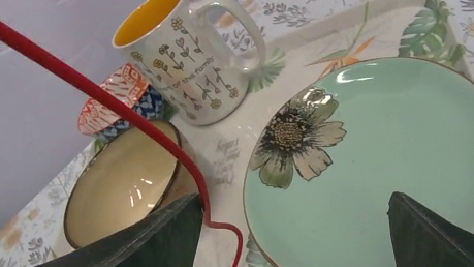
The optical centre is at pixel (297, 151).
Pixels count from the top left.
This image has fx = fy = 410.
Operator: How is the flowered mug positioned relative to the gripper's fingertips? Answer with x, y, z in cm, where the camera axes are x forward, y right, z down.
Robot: (21.2, -11.5, -12.1)
